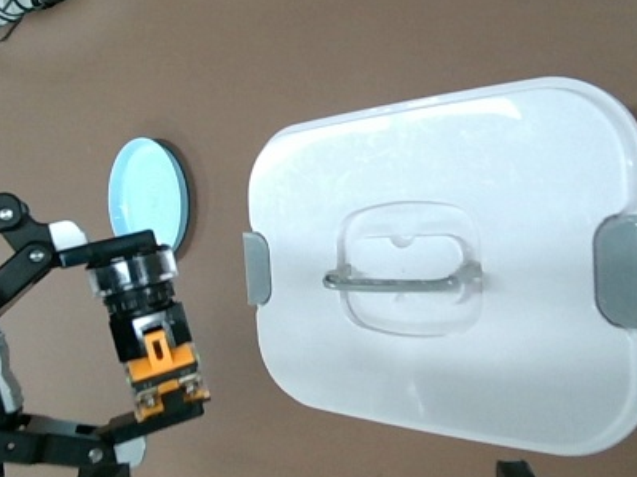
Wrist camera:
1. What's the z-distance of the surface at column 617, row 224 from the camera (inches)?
13.5in.
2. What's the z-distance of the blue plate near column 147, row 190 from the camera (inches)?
35.6in.
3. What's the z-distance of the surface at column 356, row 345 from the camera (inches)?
18.9in.
